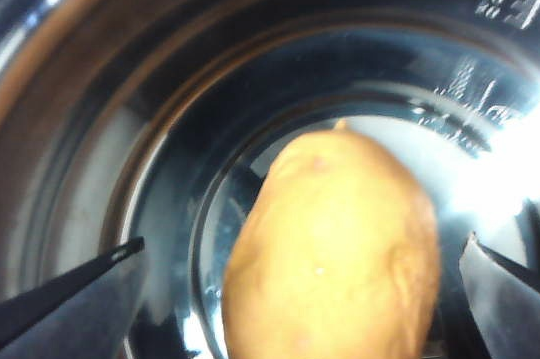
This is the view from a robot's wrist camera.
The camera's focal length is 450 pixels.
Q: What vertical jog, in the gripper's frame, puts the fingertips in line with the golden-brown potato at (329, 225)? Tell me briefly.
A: Approximately 18 millimetres up.
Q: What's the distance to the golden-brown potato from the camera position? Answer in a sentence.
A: It's about 111 millimetres away.
